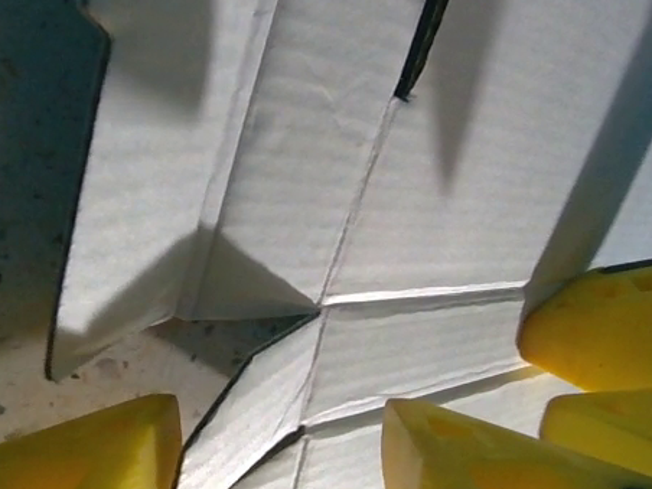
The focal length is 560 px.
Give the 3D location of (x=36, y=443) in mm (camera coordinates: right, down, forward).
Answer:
(-38, 26, 70)

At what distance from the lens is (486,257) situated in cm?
15.2

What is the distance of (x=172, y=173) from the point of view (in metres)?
0.080

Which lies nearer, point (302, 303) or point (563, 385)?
point (302, 303)

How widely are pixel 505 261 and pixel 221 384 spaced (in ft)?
0.294

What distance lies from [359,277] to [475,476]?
0.182ft

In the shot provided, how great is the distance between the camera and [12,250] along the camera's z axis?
0.074 meters

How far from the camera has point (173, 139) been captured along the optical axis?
78 mm

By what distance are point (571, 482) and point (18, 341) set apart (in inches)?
2.96

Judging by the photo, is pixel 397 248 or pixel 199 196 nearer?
pixel 199 196

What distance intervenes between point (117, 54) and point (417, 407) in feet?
0.214

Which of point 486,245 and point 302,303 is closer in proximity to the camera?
point 302,303

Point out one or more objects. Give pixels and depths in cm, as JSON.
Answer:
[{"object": "box", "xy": [244, 417], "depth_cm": 10.5}]

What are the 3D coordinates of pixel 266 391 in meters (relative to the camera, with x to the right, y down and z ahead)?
(-0.012, 0.028, 0.109)

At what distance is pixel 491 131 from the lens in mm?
128

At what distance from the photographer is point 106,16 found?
0.215 ft

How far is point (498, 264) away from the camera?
0.158 meters

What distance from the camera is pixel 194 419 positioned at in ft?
0.350
